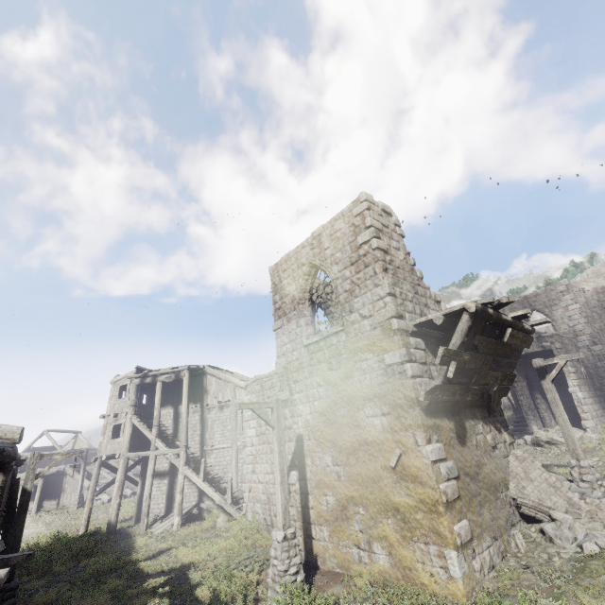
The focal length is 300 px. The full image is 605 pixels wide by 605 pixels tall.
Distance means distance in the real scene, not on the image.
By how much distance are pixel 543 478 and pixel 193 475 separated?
1814cm

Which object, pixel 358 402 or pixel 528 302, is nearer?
pixel 358 402

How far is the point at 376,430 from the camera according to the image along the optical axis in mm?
8664

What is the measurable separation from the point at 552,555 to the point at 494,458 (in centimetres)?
245

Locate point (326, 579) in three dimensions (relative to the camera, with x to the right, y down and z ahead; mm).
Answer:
(684, 7841, 8578)

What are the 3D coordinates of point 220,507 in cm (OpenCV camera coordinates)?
(-539, 1349, 1994)

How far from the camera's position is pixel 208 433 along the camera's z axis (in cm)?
2219

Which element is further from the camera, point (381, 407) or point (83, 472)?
point (83, 472)

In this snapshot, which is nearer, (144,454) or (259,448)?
(259,448)

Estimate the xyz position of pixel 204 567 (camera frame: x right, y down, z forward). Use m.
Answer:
(-3.86, 10.45, 11.92)

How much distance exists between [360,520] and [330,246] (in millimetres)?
8912

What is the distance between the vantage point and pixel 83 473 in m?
28.0

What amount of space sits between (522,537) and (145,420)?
22.3 meters

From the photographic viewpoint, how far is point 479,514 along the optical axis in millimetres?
7832

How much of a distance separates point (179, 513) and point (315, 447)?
1374 centimetres

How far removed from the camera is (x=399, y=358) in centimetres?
850

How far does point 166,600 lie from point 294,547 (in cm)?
494

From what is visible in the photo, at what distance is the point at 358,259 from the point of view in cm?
1041

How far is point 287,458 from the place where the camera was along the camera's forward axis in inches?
447

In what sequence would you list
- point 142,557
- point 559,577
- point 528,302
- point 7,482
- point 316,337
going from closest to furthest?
point 559,577 < point 7,482 < point 316,337 < point 142,557 < point 528,302

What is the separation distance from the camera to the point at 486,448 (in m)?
9.42

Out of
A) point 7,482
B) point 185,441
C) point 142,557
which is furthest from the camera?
point 185,441

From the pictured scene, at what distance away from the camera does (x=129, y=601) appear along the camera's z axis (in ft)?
32.4
